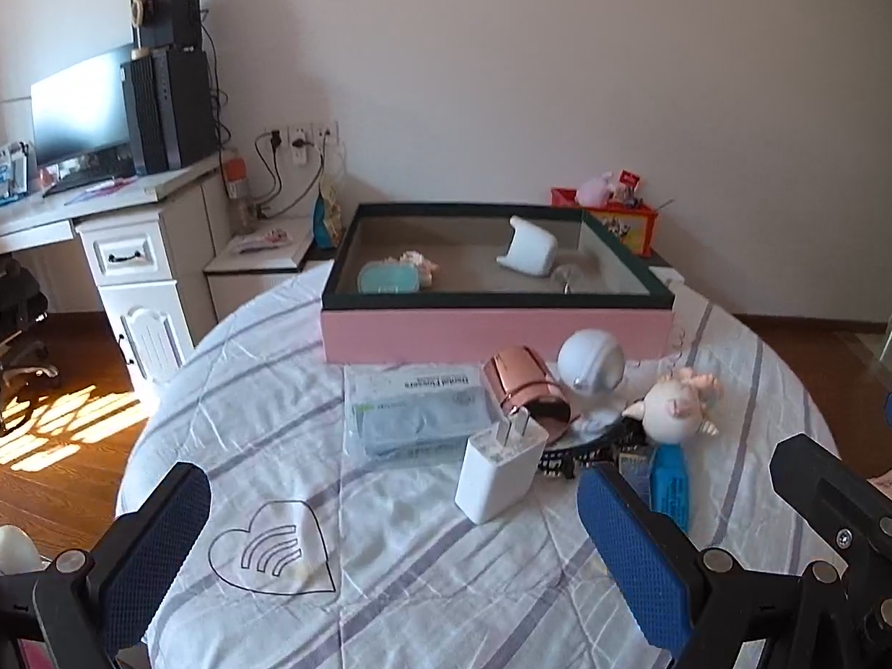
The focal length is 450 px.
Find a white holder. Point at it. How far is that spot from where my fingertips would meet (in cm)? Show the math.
Where the fingertips would meet: at (389, 453), depth ≈ 13.1 cm
White holder: at (529, 247), depth ≈ 43.7 cm
Forward = object depth − fingertip depth = 43.7 − 13.1 = 30.6 cm
Right of the fingertips ≈ 14.4 cm
Down from the fingertips ≈ -12.7 cm
Distance = √(forward² + right² + down²) = √(30.6² + 14.4² + (-12.7)²) = 36.1 cm
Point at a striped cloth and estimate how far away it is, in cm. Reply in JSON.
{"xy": [401, 657], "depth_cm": 15.4}
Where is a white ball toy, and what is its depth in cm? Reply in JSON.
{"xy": [590, 359], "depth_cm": 24.6}
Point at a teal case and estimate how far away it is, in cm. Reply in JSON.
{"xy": [388, 276], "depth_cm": 38.8}
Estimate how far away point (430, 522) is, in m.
0.219
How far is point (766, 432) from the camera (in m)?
0.240
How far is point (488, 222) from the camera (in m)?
0.514
